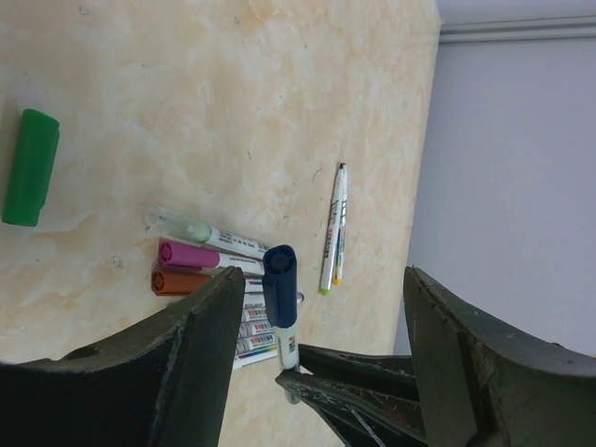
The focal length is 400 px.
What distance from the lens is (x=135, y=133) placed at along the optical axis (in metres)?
0.197

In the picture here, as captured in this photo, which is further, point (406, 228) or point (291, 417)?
point (406, 228)

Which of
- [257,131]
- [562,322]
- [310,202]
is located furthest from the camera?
[562,322]

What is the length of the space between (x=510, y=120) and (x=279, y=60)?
0.596 m

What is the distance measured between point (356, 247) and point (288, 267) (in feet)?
1.180

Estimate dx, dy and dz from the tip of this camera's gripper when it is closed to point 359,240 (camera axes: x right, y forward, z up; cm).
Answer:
(6.8, 34.7, -0.2)

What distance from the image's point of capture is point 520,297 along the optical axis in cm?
70.0

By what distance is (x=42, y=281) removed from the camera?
0.555 feet

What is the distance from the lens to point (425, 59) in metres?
0.653

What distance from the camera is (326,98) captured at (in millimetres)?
363

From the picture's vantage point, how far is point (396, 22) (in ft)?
1.645

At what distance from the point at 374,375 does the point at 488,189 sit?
647mm

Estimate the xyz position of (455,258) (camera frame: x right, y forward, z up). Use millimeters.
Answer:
(305, 757, -67)

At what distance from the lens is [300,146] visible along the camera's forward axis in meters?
0.335

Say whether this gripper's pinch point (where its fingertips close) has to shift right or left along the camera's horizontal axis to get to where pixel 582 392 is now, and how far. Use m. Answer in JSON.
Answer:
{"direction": "right", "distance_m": 0.024}

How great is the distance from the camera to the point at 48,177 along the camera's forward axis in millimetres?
157

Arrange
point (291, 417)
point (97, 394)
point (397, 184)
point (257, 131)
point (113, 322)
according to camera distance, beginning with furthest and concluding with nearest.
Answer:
point (397, 184), point (291, 417), point (257, 131), point (113, 322), point (97, 394)

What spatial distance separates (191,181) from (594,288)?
708 mm

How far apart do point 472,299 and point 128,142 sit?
0.707 metres

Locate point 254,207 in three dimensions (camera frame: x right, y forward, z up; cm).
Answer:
(-3.1, 29.2, 1.2)

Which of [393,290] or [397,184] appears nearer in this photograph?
[397,184]

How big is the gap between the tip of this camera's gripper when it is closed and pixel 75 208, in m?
0.111

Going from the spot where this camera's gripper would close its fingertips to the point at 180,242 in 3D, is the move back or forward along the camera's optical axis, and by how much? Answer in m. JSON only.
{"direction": "forward", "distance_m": 0.076}

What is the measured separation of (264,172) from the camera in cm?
29.5

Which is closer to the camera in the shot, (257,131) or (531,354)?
(531,354)

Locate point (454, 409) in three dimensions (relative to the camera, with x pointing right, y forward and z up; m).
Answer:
(0.035, 0.088, -0.042)

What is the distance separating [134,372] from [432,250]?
2.534 ft
